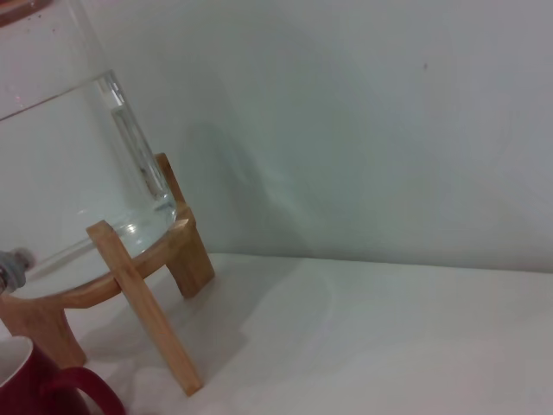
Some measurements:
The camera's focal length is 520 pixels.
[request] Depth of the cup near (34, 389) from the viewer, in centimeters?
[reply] 34
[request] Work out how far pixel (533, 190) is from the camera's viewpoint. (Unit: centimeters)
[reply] 37
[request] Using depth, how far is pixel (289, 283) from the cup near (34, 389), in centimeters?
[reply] 23
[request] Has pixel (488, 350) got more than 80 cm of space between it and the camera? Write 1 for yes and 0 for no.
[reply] 0
